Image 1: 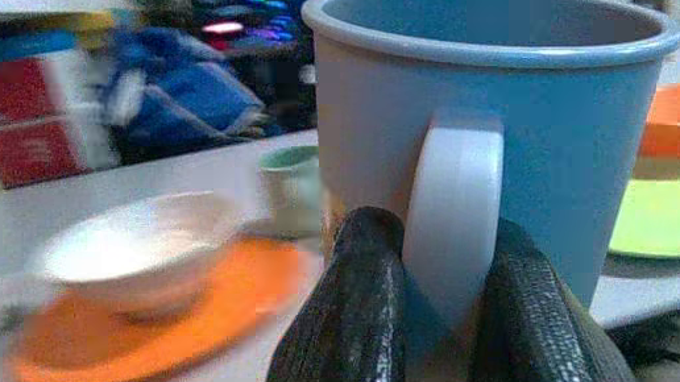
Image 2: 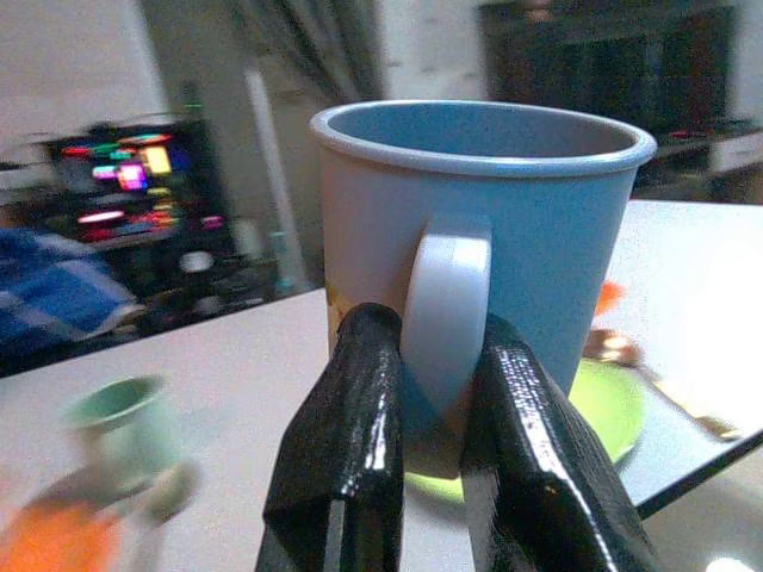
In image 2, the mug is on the left.
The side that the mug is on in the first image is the right.
